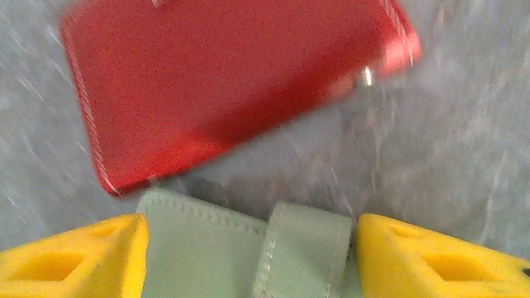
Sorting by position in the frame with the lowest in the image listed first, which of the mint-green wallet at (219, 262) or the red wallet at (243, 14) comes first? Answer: The mint-green wallet.
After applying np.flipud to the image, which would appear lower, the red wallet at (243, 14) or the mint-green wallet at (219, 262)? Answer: The red wallet.
